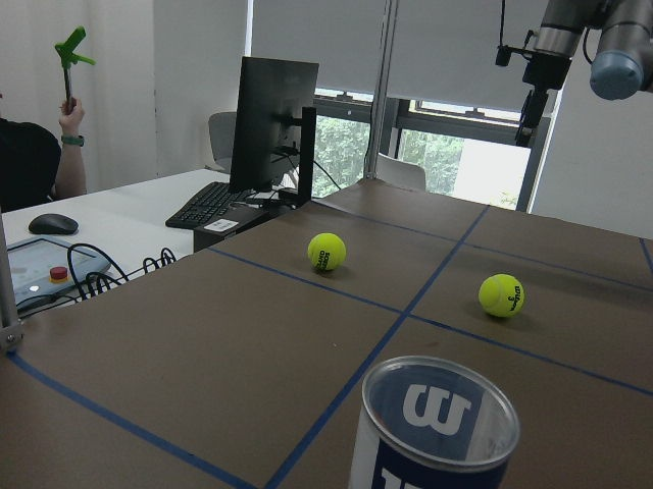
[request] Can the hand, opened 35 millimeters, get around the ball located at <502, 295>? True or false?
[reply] false
